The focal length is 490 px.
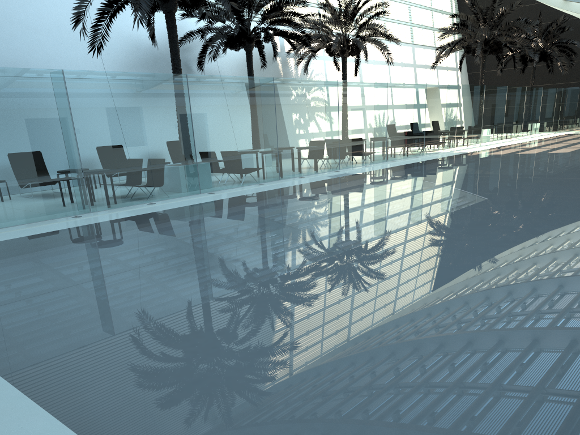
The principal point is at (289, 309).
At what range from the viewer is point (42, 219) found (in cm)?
938

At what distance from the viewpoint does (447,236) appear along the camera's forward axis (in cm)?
655

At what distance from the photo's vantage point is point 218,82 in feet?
38.6

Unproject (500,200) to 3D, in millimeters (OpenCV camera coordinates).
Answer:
(3838, -1991, 9008)

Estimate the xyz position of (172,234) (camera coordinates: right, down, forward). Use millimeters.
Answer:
(-1843, -1179, 7744)

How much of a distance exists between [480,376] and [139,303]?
310 centimetres

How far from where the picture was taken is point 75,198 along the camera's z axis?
9759 mm

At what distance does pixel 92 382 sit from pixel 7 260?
4433 mm

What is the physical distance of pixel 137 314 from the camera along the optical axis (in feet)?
14.5

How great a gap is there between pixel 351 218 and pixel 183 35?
14.5m

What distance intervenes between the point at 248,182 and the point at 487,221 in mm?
7349

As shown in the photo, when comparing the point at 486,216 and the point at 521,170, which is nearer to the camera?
the point at 486,216

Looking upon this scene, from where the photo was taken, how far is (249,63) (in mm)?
17844

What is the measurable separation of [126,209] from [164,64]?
10428mm

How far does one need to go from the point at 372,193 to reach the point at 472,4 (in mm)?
17864

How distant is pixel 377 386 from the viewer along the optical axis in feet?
9.79

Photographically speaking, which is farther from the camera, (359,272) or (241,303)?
(359,272)

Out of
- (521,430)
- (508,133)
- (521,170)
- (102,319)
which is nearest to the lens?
(521,430)

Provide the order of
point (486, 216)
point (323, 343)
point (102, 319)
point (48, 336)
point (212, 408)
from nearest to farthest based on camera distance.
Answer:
point (212, 408), point (323, 343), point (48, 336), point (102, 319), point (486, 216)

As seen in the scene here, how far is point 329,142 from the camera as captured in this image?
1526 centimetres

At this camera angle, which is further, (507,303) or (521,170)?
(521,170)

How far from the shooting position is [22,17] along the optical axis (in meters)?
14.6

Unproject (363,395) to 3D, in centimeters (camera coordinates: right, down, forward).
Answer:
(43, 50, 290)
